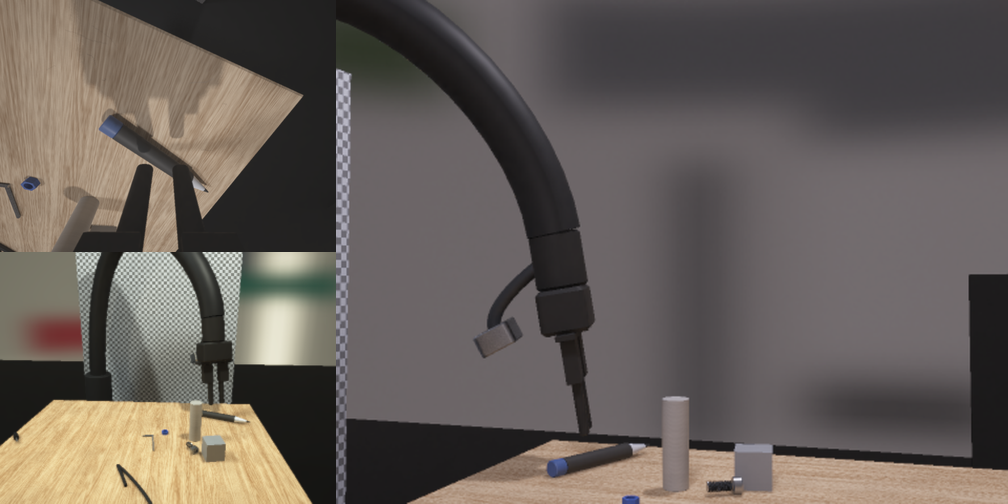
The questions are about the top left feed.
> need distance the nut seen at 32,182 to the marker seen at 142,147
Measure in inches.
5.2 inches
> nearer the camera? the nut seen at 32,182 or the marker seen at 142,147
the marker
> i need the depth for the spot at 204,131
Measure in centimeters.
13.8 centimeters
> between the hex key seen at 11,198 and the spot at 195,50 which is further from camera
the hex key seen at 11,198
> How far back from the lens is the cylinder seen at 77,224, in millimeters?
145 millimeters
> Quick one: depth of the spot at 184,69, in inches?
4.4 inches
